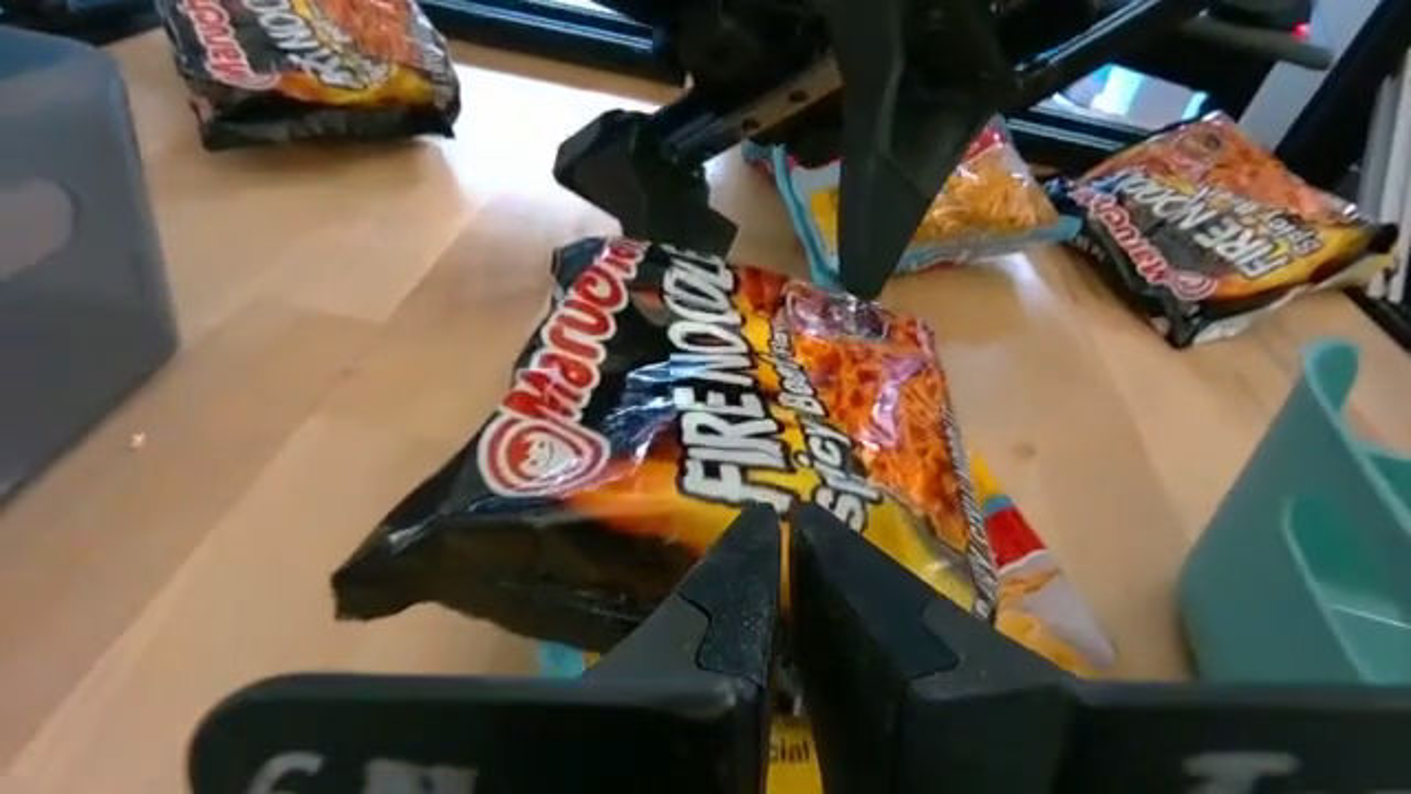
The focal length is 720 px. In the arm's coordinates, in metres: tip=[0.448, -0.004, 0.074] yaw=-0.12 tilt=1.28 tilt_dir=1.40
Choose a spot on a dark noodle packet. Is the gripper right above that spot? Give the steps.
Dark noodle packet: at (728, 444)
Where the gripper would land: (693, 772)
Offset right in the picture ≈ -0.006 m (as if seen from straight overhead; perspective puts the point's pixel right of the landing spot)
Offset up in the picture ≈ 0.026 m
Picture right, in the arm's axes = (cos(yaw), sin(yaw)) = (cos(-0.12), sin(-0.12)) = (0.993, -0.120)
Picture up, in the arm's axes = (-sin(yaw), cos(yaw)) = (0.120, 0.993)
Move = offset right · picture right + offset up · picture up = -0.006 · (0.993, -0.120) + 0.026 · (0.120, 0.993) = (-0.003, 0.027) m
New position = tip + move = (0.448, -0.004) + (-0.003, 0.027) = (0.445, 0.023) m
Distance to move = √((-0.003)² + 0.027²) = 0.027 m
Lined up (within 0.02 m)? 0.027 ≥ 0.02, so no
